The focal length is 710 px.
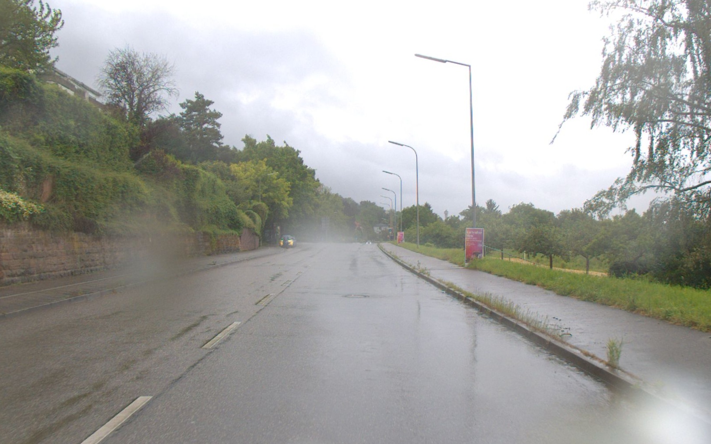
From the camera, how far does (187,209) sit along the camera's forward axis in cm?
4752

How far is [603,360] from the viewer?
8196 mm

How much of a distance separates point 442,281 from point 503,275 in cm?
273

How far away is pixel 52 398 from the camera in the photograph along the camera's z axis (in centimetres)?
680

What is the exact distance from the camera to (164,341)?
10388 mm

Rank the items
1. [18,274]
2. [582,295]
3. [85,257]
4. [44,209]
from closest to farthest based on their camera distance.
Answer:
[582,295], [18,274], [44,209], [85,257]

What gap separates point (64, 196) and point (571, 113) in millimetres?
18046

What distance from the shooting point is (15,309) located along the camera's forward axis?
13996 mm

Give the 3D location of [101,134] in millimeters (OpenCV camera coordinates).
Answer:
(-10849, -3582, 30514)

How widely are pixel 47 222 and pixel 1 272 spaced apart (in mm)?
3231

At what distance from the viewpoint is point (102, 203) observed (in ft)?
96.1

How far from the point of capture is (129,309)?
14.8 meters

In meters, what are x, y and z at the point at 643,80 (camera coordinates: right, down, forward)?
(9.46, -4.45, 23.28)

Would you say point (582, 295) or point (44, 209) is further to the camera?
point (44, 209)

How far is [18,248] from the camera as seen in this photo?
66.6 ft

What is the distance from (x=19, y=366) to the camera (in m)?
8.35

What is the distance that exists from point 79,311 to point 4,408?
27.6ft

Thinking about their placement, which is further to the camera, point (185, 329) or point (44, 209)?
point (44, 209)

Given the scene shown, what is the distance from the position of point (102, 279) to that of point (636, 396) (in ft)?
62.0

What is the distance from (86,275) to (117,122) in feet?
31.3

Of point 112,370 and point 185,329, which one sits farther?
point 185,329

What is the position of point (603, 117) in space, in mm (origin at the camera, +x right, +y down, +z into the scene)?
(8062, -3256, 23075)

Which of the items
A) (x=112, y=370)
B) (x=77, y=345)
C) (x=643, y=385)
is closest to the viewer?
(x=643, y=385)
